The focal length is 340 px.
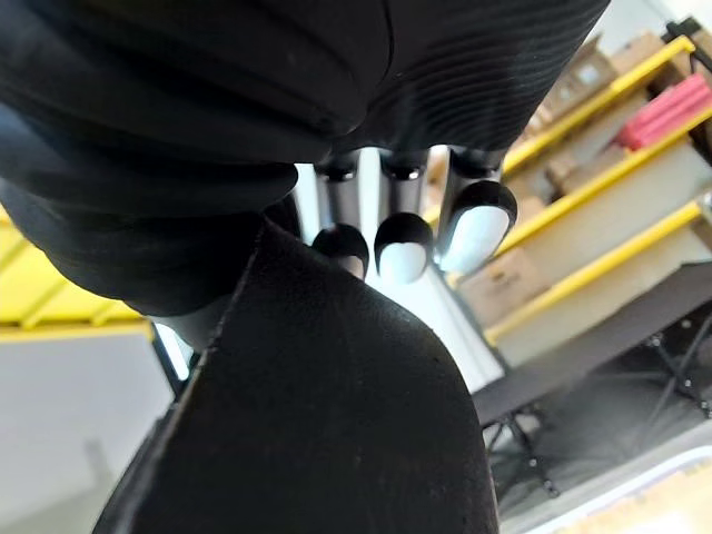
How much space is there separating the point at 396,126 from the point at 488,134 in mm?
33

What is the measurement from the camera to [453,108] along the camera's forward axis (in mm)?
83

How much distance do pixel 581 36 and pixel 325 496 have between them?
0.110m

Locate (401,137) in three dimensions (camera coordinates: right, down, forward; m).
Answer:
(0.015, -0.039, 0.093)

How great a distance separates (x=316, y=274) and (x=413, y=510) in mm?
60

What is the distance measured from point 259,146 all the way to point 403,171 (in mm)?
85

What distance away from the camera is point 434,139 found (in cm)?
9.6

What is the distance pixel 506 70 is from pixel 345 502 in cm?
9.7

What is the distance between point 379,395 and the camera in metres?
0.083

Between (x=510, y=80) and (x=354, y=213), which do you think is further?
(x=354, y=213)

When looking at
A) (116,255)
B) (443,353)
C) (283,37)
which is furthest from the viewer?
(443,353)

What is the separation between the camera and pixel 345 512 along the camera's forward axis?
0.065 m

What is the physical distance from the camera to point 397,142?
9.5cm

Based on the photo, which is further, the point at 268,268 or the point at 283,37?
the point at 268,268

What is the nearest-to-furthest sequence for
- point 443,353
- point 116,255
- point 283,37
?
1. point 283,37
2. point 116,255
3. point 443,353

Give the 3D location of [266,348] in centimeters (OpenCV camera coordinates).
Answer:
(-1.7, 1.5, 7.2)

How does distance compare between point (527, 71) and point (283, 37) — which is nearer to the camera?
point (283, 37)

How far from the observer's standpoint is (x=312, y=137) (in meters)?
0.065

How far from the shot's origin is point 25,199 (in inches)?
2.40

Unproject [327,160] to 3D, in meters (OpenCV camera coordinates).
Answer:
(-0.007, -0.043, 0.122)

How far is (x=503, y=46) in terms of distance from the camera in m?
0.066

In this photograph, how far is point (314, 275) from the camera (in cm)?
9.2
